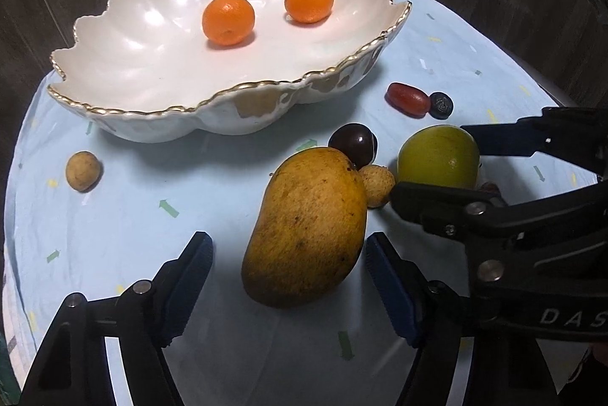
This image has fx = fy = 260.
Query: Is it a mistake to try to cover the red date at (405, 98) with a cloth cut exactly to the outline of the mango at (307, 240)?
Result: no
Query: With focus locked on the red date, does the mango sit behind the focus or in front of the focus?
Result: in front of the focus
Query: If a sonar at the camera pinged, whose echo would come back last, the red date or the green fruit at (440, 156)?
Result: the red date
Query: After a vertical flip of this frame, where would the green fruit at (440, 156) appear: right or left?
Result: right
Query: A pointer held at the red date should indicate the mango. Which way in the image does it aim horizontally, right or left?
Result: left
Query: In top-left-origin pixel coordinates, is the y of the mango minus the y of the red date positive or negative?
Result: positive
